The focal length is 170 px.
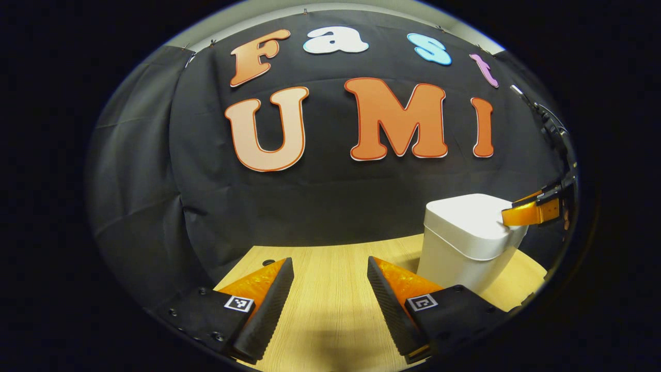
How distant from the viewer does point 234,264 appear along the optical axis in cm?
58.0

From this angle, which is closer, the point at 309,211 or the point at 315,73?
the point at 315,73

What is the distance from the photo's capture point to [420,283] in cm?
8.1

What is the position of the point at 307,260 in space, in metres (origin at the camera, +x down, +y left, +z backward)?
(0.294, 0.082, -0.549)

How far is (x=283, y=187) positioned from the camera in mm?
540

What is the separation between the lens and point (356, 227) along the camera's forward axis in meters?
0.60

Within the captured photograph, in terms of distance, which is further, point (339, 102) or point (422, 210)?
point (422, 210)

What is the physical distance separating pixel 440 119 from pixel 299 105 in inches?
18.57

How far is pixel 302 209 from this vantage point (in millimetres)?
573

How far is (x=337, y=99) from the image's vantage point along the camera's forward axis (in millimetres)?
424

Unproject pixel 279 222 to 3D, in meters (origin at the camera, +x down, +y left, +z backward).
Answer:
(0.142, 0.194, -0.598)

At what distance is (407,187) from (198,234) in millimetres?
800

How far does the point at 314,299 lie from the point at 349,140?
0.53m

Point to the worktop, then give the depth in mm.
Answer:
(330, 305), 335 mm

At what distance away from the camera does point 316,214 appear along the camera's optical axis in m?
0.58

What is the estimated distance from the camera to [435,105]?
1.339ft

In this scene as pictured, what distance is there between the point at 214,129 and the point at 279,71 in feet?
1.07

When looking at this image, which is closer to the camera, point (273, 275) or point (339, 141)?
point (273, 275)
